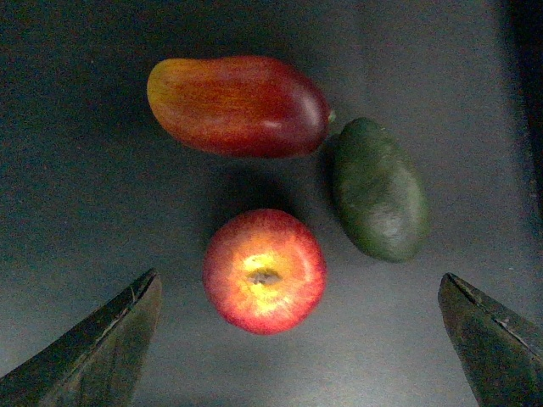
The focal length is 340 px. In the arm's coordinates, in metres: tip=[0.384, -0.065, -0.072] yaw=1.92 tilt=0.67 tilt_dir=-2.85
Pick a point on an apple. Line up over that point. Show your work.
Apple: at (265, 271)
Where the gripper would land: (278, 271)
Gap right in the picture ~ -0.006 m
Gap up in the picture ~ 0.000 m
Picture right, in the arm's axes = (cos(yaw), sin(yaw)) = (cos(1.92), sin(1.92)) = (-0.342, 0.940)
Picture up, in the arm's axes = (-sin(yaw), cos(yaw)) = (-0.940, -0.342)
Move = gap right * picture right + gap up * picture up = -0.006 * (-0.342, 0.940) + 0.000 * (-0.940, -0.342) = (0.002, -0.006) m
Target = tip + move = (0.384, -0.065) + (0.002, -0.006) = (0.386, -0.071) m
Length of the move = sqrt(0.002**2 + (-0.006)**2) = 0.006 m
Lined up to begin with (within 0.02 m)? 0.006 < 0.02, so yes
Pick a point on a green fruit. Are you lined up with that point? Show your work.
Green fruit: at (379, 189)
Where the gripper would land: (278, 271)
Gap right in the picture ~ 0.060 m
Gap up in the picture ~ 0.048 m
Picture right, in the arm's axes = (cos(yaw), sin(yaw)) = (cos(1.92), sin(1.92)) = (-0.342, 0.940)
Picture up, in the arm's axes = (-sin(yaw), cos(yaw)) = (-0.940, -0.342)
Move = gap right * picture right + gap up * picture up = 0.060 * (-0.342, 0.940) + 0.048 * (-0.940, -0.342) = (-0.066, 0.040) m
Target = tip + move = (0.384, -0.065) + (-0.066, 0.040) = (0.318, -0.025) m
Length of the move = sqrt((-0.066)**2 + 0.040**2) = 0.077 m
Lined up (within 0.02 m)? 0.077 >= 0.02, so no
